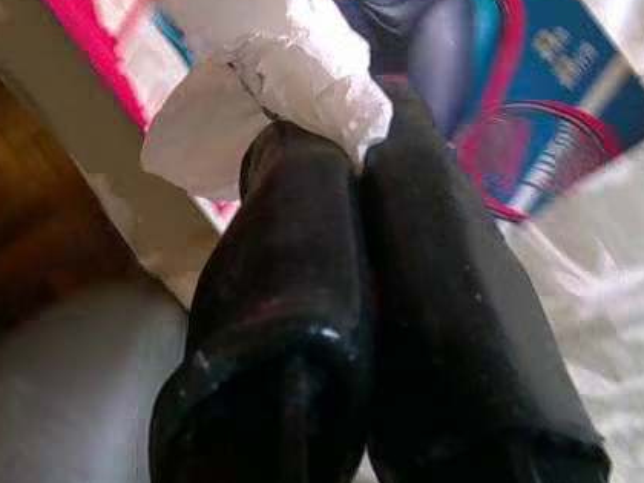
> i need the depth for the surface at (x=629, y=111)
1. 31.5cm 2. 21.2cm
2
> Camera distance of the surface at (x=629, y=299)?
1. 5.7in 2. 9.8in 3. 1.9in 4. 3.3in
2
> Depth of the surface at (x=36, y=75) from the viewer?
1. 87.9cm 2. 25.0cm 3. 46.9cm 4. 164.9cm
2
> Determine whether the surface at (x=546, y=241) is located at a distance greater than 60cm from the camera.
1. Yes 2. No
2
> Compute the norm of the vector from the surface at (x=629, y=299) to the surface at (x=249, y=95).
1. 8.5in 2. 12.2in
1
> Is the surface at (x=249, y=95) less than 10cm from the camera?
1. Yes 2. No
1
